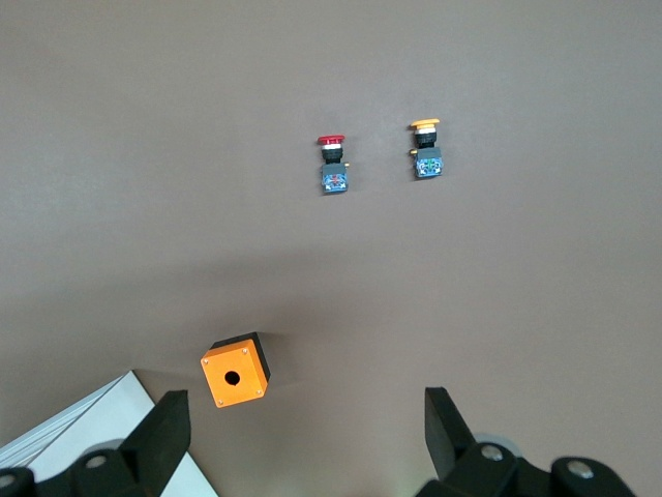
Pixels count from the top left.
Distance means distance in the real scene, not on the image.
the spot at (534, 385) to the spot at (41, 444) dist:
67.3 centimetres.
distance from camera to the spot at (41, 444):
45.9 centimetres.
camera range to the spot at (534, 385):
62.3 centimetres.
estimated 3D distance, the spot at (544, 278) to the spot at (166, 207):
57.2 centimetres.
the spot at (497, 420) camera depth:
63.4 centimetres.
